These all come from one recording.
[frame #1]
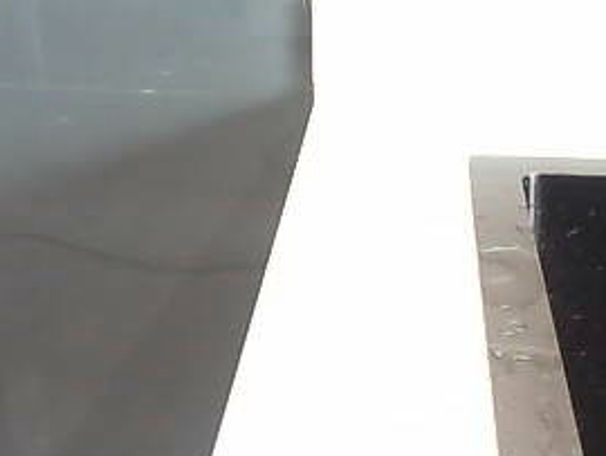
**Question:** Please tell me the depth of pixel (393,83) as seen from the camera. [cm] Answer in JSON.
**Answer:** {"estimate_cm": 61.7}

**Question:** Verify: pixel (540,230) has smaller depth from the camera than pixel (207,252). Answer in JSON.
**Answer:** {"estimate": true}

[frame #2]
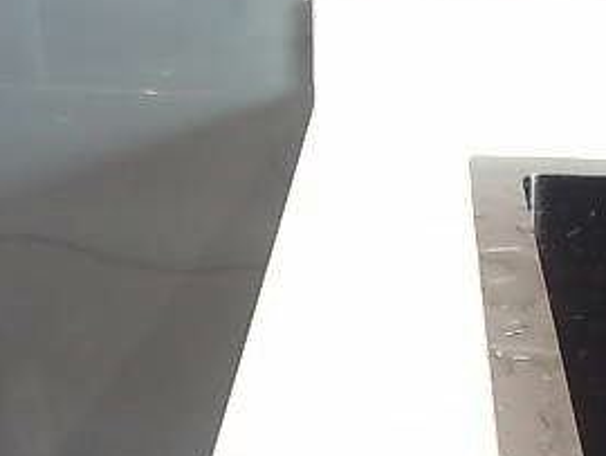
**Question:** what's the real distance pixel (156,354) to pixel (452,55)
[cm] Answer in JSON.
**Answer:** {"estimate_cm": 28.4}

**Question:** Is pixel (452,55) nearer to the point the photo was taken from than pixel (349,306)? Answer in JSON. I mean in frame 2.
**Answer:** {"estimate": false}

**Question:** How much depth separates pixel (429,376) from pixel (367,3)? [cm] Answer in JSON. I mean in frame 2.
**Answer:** {"estimate_cm": 28.7}

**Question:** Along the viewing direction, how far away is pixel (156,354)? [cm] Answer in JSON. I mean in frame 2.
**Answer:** {"estimate_cm": 70.6}

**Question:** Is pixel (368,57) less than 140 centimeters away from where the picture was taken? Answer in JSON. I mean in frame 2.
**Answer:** {"estimate": true}

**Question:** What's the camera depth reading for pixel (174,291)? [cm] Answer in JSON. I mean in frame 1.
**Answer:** {"estimate_cm": 68.4}

